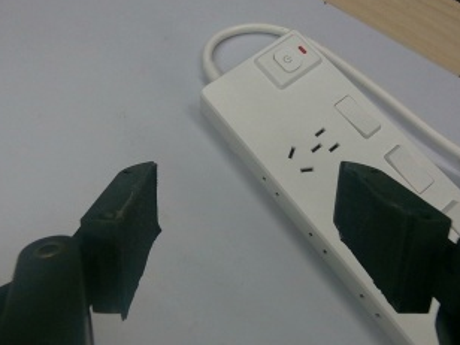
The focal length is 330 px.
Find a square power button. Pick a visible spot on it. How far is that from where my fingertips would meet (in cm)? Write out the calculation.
Where the fingertips would meet: at (243, 184), depth: about 11.2 cm
Square power button: at (287, 61), depth: about 21.6 cm
Ahead = object depth - fingertip depth = 21.6 - 11.2 = 10.4 cm
Right of the fingertips: about 3.8 cm
Down from the fingertips: about -7.5 cm
Distance = sqrt(ahead^2 + right^2 + down^2) = sqrt(10.4^2 + 3.8^2 + (-7.5)^2) = 13.4 cm
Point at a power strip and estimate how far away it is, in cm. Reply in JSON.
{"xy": [293, 117], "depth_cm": 20.6}
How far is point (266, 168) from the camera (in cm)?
19.6
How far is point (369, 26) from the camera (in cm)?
26.0
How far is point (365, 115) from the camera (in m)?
0.20
